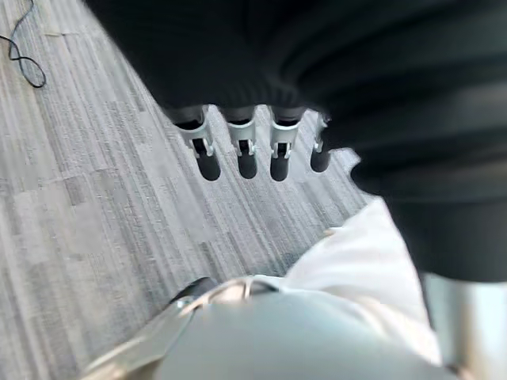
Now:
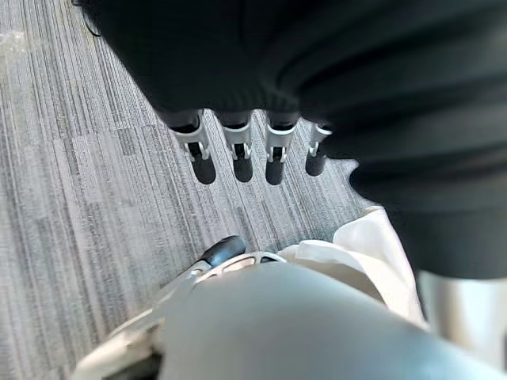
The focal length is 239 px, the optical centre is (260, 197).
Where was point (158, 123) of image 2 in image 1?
[108, 167]
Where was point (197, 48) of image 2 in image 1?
on the gripper
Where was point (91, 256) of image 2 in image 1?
[38, 324]
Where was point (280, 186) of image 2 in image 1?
[246, 214]
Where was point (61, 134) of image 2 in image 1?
[1, 193]
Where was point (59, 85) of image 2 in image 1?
out of view
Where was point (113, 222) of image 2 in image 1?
[61, 280]
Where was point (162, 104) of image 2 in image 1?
on the gripper
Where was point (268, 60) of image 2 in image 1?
on the gripper
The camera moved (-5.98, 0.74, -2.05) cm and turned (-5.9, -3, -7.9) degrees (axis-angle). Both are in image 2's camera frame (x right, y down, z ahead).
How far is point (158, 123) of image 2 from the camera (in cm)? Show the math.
Same point in image 1: (108, 167)
Lens distortion: small
Corrected for the turn = (108, 167) rotated by (5.9, 3, 7.9) degrees = (129, 123)
Parallax in x = 129 - 158 = -29 px
Pixels from centre = 129 - 260 = -131 px
Depth = (focal length * move right - pixels from centre * move ahead) / parallax = (239 * (-5.98) - (-131) * (-2.05)) / (-29) = (-1429.22 - 268.55) / (-29) = -1697.77 / (-29) = 58.5 cm
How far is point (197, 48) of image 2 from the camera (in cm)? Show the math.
Same point in image 1: it moves with the camera, so can't triangulate
Depth by eye ≈ 6.3 cm
